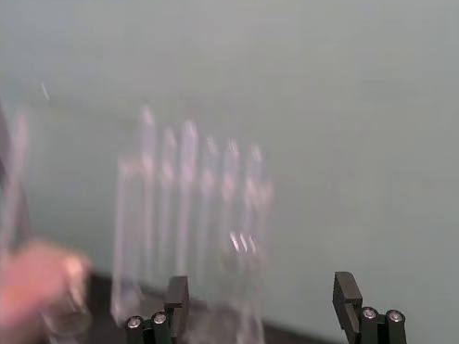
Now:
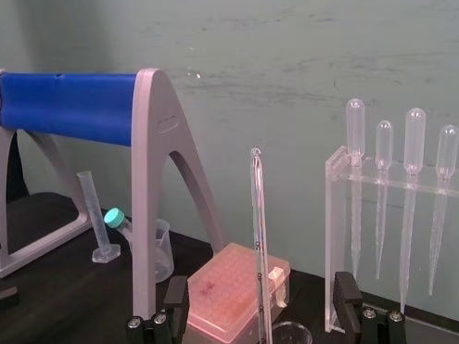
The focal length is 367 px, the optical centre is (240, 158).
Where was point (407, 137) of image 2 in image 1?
[184, 149]
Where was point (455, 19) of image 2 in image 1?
[260, 80]
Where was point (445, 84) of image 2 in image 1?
[251, 129]
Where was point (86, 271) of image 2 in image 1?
out of view
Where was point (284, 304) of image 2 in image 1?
[78, 295]
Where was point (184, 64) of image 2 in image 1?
[31, 78]
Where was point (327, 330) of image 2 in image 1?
[115, 319]
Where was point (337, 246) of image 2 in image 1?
[129, 239]
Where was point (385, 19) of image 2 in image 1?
[211, 70]
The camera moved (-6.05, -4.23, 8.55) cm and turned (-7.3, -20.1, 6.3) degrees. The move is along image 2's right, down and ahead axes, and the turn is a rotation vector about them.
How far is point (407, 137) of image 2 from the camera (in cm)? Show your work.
Match in image 1: (184, 149)
Lens distortion: small
Corrected for the turn = (184, 149) rotated by (7.3, 20.1, -6.3) degrees = (311, 100)
Parallax in x = 311 - 407 = -96 px
Pixels from centre = 311 - 240 = 71 px
Depth = (focal length * move right - pixels from centre * move ahead) / parallax = (367 * (-6.05) - 71 * 8.55) / (-96) = (-2220.35 - 607.05) / (-96) = -2827.4 / (-96) = 29.5 cm
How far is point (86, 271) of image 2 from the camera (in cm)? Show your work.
Match in image 1: out of view, so can't triangulate
Estimated depth ≈ 51.0 cm
